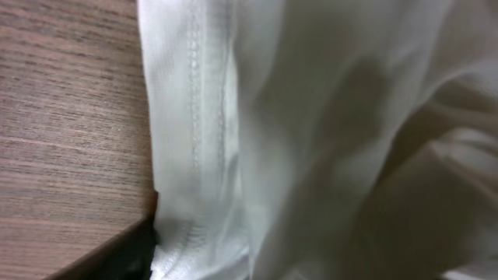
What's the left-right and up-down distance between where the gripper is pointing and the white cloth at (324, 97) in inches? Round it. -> 1 in to the right and 2 in up, then it's aligned.
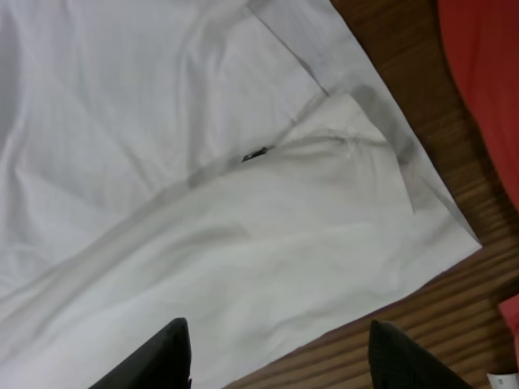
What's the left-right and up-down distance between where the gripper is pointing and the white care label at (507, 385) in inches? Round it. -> 5 in to the right and 4 in down, then it's aligned.
